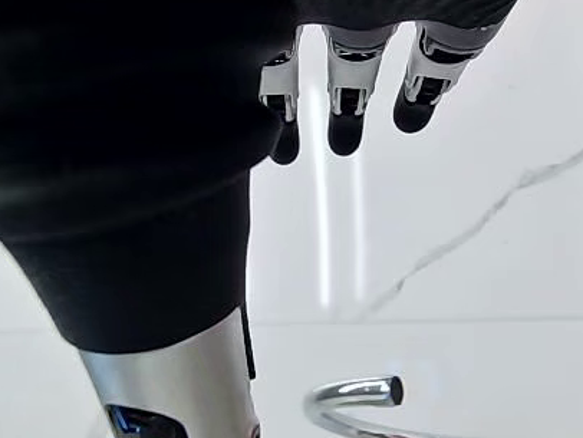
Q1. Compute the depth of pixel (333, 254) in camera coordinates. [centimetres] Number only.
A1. 61.0

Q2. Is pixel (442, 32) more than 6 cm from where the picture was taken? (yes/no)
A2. Yes.

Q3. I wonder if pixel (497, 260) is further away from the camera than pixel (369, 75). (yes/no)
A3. Yes.

